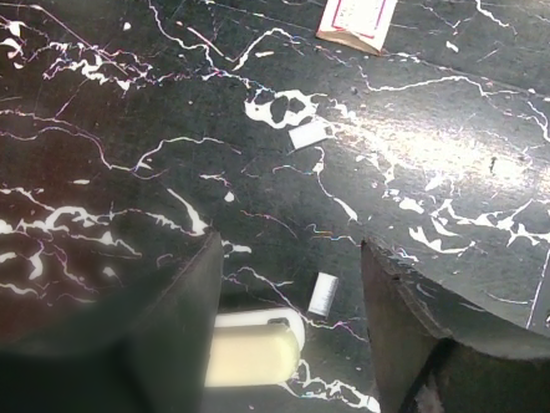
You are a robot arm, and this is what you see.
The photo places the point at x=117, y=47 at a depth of 12 in.
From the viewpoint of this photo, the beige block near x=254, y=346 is 10 in away.
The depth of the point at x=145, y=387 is 3 in.
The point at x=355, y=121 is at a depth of 12 in.
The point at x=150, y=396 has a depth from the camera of 3 in.
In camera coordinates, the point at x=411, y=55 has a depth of 11 in.
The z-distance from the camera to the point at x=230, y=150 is 12 in.
